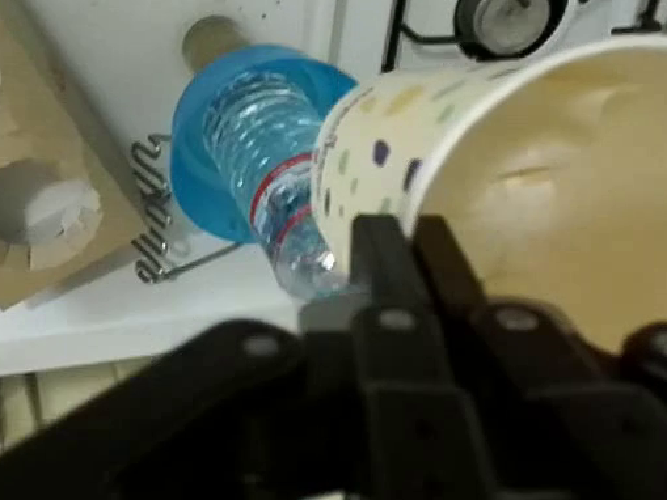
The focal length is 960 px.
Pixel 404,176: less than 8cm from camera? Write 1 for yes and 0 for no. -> 0
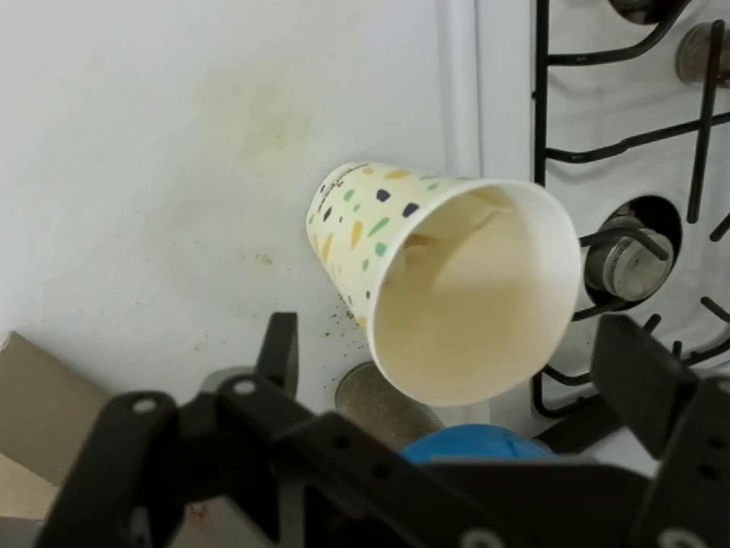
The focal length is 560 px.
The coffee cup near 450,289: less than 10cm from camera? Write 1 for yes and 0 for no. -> 0
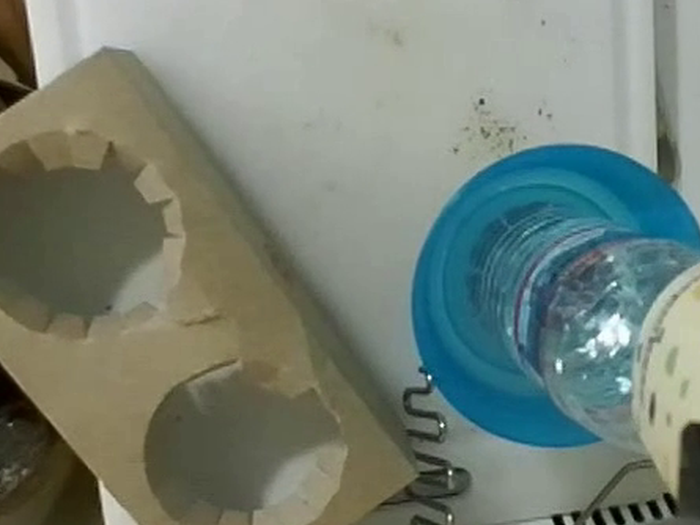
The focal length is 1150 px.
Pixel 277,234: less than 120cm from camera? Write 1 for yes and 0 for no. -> 1
